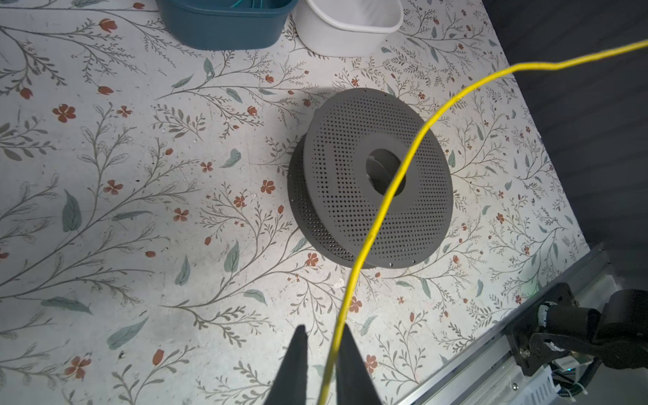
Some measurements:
Query: how far is it the surface at (205, 395) to the surface at (74, 289)
[a] 7.7 centimetres
[b] 14.1 centimetres
Result: [b] 14.1 centimetres
Query: I want the one farther from the camera, the surface at (480, 229) or the surface at (205, 395).
[a] the surface at (480, 229)
[b] the surface at (205, 395)
Result: [a] the surface at (480, 229)
Query: Quick one: the surface at (130, 49) nearer the lens than the surface at (112, 291)?
[a] No
[b] Yes
Result: [a] No
Query: Is the surface at (437, 100) more than 20 centimetres from where the picture was taken?
[a] No
[b] Yes
Result: [b] Yes
Query: How far does the surface at (53, 234) lie from the point of view of this shot?
[a] 10.4 centimetres
[b] 19.9 centimetres
Result: [b] 19.9 centimetres
Query: The surface at (74, 289) — depth?
[a] 9.7 centimetres
[b] 19.6 centimetres
Result: [b] 19.6 centimetres
